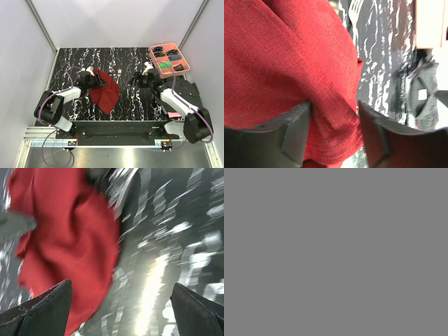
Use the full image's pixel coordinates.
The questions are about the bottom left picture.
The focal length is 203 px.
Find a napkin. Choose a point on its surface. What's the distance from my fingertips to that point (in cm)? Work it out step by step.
Where the fingertips would meet: pixel (119, 287), depth ~ 14.9 cm
Napkin: pixel (63, 248), depth ~ 29.4 cm
Forward = object depth - fingertip depth = 29.4 - 14.9 = 14.5 cm
Right of the fingertips ~ -8.4 cm
Down from the fingertips ~ -3.8 cm
Distance = sqrt(forward**2 + right**2 + down**2) = sqrt(14.5**2 + (-8.4)**2 + (-3.8)**2) = 17.2 cm
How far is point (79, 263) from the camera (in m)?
0.295
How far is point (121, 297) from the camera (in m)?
0.300
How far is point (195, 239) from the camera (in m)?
0.246
